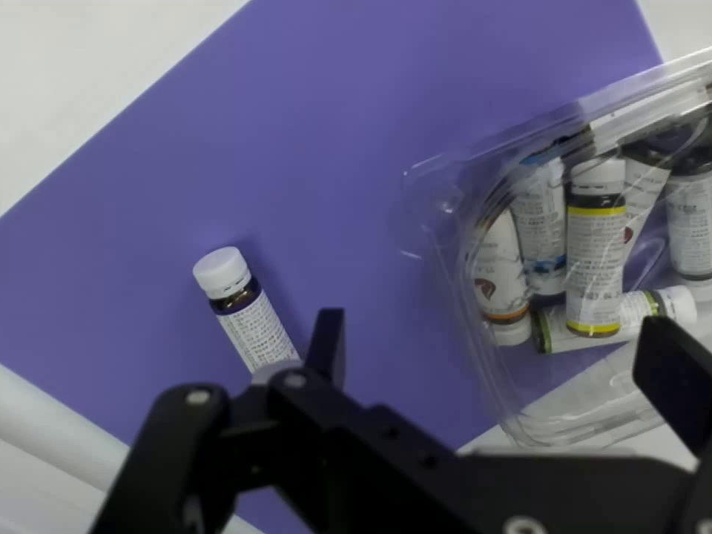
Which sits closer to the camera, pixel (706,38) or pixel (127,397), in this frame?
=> pixel (706,38)
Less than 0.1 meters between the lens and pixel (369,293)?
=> no
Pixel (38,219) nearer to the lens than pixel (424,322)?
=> yes
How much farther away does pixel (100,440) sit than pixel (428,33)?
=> approx. 0.081 meters
